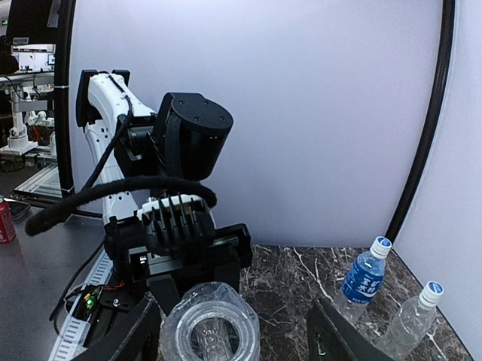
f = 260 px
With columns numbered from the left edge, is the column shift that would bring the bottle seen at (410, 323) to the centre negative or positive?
negative
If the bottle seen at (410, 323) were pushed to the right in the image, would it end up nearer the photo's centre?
no
